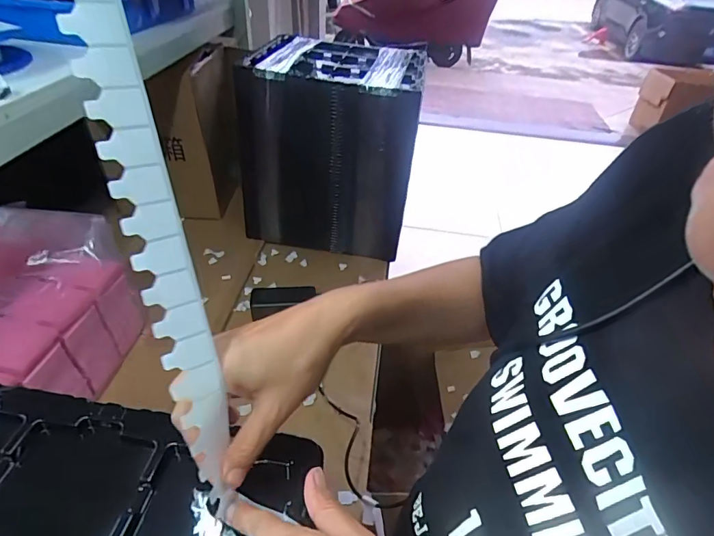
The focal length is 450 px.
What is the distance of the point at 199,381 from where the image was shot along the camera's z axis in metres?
0.272

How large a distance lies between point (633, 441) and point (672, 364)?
0.127 ft

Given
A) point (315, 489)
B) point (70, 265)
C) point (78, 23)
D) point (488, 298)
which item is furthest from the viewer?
point (70, 265)

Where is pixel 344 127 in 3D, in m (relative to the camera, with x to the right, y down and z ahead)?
(-0.025, -0.272, 0.863)

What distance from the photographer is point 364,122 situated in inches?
33.22

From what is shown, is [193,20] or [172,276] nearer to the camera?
[172,276]

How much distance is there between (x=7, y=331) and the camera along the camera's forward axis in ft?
1.962

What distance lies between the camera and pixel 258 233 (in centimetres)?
105.6

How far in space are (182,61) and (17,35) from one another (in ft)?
0.982

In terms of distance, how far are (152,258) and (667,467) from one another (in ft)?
0.875

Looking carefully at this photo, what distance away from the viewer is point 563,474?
0.220 metres

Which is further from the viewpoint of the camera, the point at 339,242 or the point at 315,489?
the point at 339,242

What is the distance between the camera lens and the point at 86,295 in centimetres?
67.1

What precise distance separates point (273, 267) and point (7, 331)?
19.65 inches

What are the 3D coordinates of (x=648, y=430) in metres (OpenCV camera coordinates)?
(0.128, 0.071, 0.196)

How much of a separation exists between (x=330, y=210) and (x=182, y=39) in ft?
1.450

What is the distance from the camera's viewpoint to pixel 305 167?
953mm

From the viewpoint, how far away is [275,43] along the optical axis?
935 mm

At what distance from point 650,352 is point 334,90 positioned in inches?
28.84

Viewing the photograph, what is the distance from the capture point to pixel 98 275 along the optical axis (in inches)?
27.17

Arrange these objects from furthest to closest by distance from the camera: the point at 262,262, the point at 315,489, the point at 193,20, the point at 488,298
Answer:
the point at 262,262 > the point at 193,20 > the point at 488,298 > the point at 315,489

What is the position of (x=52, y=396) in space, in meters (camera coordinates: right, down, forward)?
(-0.244, 0.103, 0.356)
